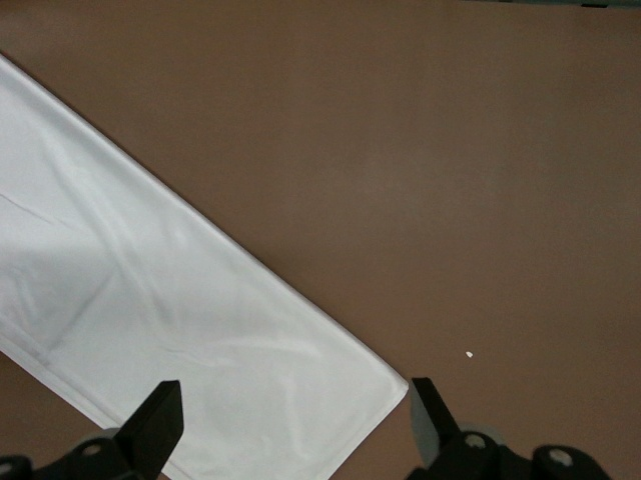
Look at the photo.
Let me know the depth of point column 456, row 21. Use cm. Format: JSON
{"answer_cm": 53.6}
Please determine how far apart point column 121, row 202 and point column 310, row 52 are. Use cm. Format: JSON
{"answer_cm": 33.9}
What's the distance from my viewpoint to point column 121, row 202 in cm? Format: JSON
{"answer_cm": 54.4}
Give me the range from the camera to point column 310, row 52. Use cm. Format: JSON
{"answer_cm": 53.7}
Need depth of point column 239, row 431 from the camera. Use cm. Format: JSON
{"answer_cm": 56.8}
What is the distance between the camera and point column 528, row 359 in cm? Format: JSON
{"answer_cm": 56.5}
